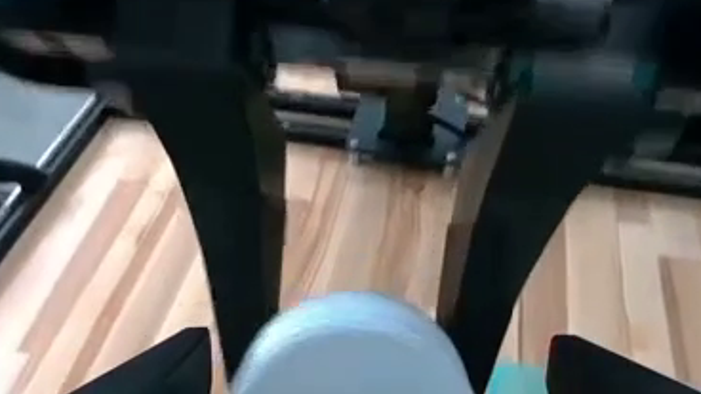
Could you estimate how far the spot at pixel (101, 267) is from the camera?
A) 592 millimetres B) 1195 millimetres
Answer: A) 592 millimetres
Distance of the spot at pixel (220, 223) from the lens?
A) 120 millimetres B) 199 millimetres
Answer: A) 120 millimetres
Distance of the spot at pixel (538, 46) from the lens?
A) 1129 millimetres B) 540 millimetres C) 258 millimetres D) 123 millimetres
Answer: D) 123 millimetres
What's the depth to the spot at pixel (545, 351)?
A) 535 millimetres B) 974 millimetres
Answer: A) 535 millimetres
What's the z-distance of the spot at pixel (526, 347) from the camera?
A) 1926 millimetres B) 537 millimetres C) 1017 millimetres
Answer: B) 537 millimetres
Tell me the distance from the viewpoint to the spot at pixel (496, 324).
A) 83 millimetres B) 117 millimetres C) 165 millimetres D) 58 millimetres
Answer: B) 117 millimetres
